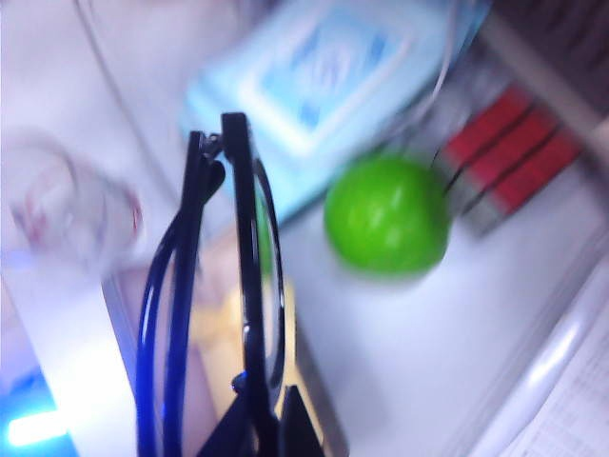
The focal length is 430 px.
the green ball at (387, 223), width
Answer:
7 cm.
